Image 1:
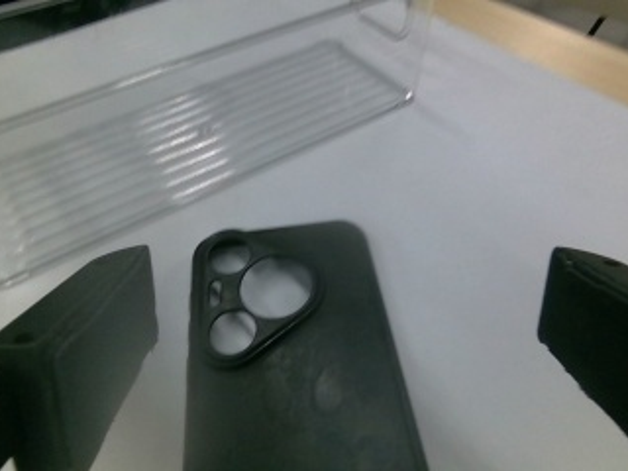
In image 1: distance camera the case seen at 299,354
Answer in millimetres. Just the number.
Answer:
155
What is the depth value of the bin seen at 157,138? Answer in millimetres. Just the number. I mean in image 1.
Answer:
252
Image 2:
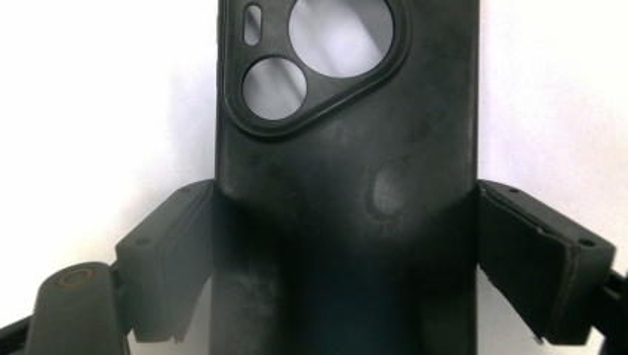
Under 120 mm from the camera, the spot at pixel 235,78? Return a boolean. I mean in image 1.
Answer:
false
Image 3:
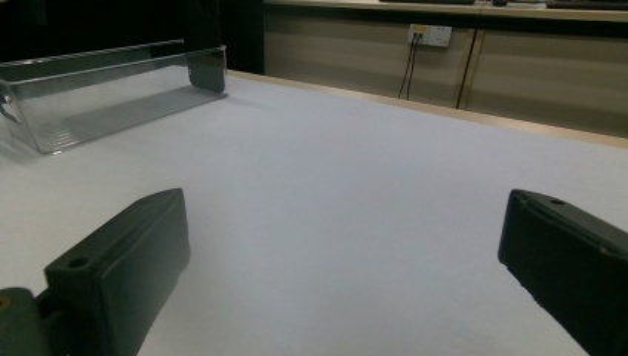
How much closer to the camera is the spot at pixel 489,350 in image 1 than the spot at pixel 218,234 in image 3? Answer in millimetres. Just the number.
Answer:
61
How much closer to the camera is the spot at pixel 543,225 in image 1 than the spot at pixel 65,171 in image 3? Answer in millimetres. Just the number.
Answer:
96
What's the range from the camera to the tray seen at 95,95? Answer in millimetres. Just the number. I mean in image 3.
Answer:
340
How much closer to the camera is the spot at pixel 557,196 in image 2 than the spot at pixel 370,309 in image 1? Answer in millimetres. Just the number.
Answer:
62
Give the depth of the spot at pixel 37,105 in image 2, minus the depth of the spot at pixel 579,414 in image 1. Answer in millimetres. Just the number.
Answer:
-49
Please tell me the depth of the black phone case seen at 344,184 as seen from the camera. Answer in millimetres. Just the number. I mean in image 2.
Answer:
78
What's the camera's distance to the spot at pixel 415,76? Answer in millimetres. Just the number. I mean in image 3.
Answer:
1499
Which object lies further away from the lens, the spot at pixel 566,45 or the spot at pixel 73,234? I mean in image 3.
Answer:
spot at pixel 566,45
